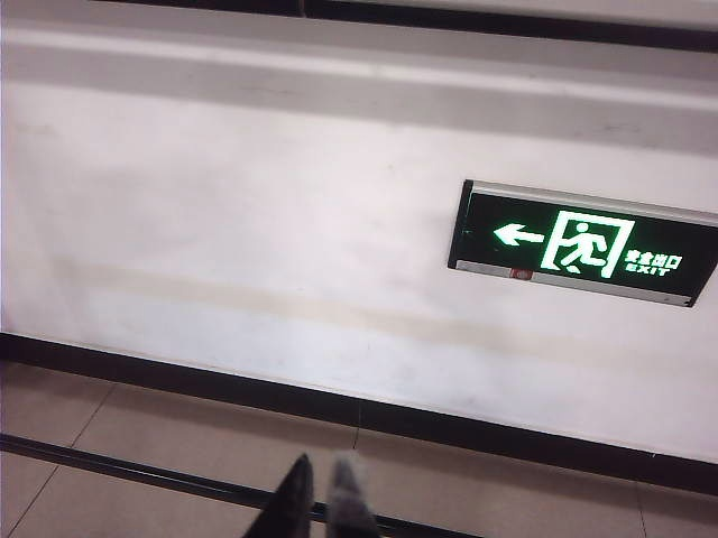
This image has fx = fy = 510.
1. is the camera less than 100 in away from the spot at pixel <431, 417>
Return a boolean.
true
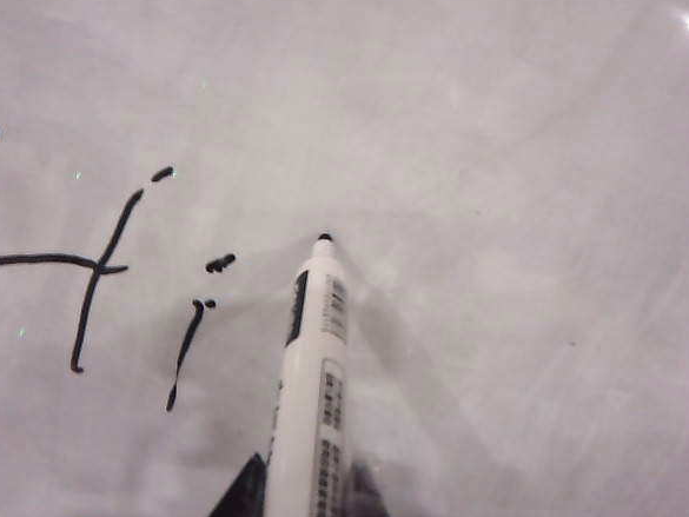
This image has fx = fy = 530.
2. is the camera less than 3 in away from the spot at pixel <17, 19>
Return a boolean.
false
